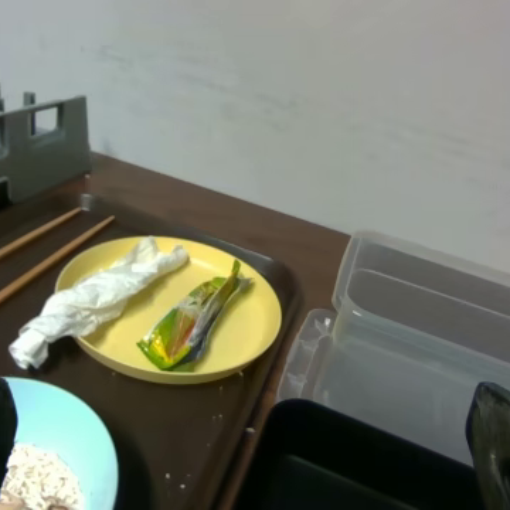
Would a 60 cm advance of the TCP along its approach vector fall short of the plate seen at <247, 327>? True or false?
false

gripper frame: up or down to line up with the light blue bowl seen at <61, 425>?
down

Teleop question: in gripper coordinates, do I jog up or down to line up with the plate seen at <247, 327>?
down

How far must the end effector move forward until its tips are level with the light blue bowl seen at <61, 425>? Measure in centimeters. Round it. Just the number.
11

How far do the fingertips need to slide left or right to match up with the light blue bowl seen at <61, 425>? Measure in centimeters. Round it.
left 9

